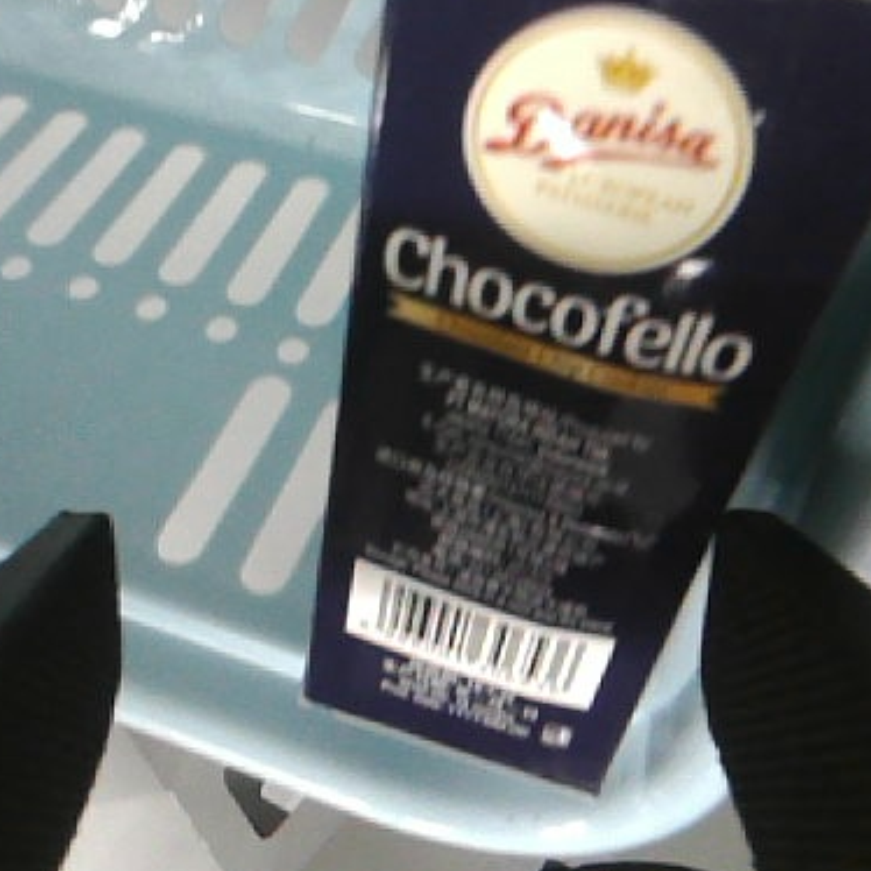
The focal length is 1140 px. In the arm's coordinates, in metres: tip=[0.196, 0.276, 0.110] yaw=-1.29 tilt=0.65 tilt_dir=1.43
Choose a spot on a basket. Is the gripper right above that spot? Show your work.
Basket: pixel (19, 324)
Spot straight below the gripper: (438, 590)
Error right in the picture ~ -0.155 m
Error up in the picture ~ 0.009 m
Picture right, in the arm's axes = (cos(yaw), sin(yaw)) = (cos(-1.29), sin(-1.29)) = (0.277, -0.961)
Picture up, in the arm's axes = (-sin(yaw), cos(yaw)) = (0.961, 0.277)
Move = error right * picture right + error up * picture up = -0.155 * (0.277, -0.961) + 0.009 * (0.961, 0.277) = (-0.034, 0.151) m
Target = tip + move = (0.196, 0.276) + (-0.034, 0.151) = (0.162, 0.427) m
Length of the move = sqrt((-0.034)**2 + 0.151**2) = 0.155 m
Lined up (within 0.02 m)? 0.155 >= 0.02, so no
